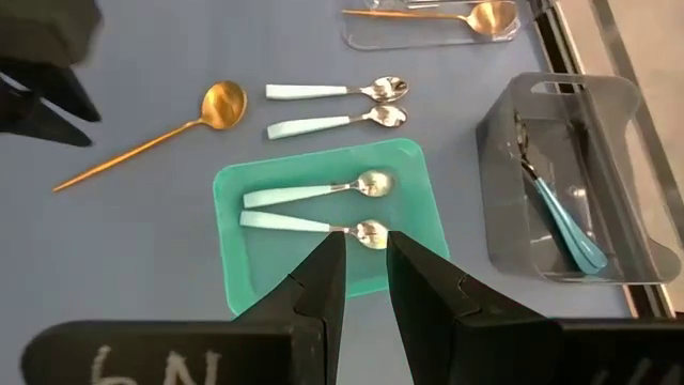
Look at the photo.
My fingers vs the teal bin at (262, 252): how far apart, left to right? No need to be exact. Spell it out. left nine centimetres
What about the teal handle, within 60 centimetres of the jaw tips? yes
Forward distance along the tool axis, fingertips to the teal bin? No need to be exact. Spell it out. twenty centimetres
